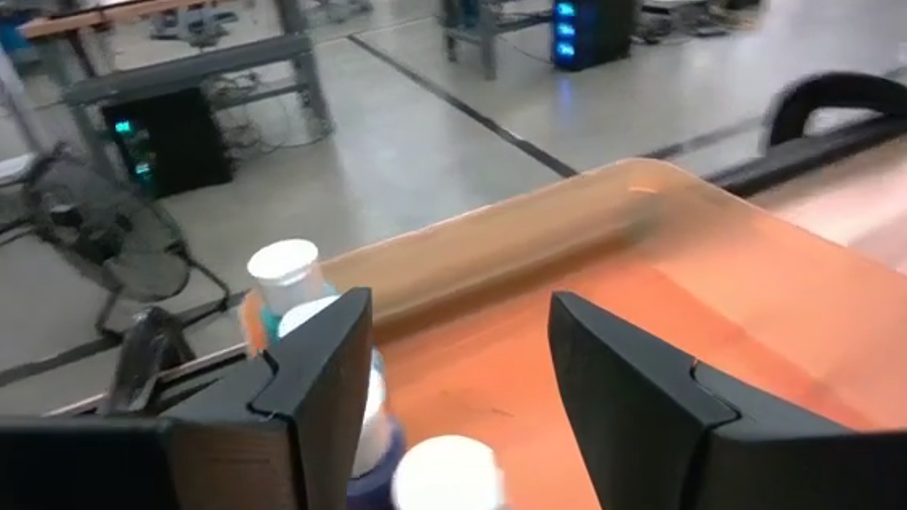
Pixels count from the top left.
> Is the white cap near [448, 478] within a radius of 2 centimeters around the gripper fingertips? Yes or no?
No.
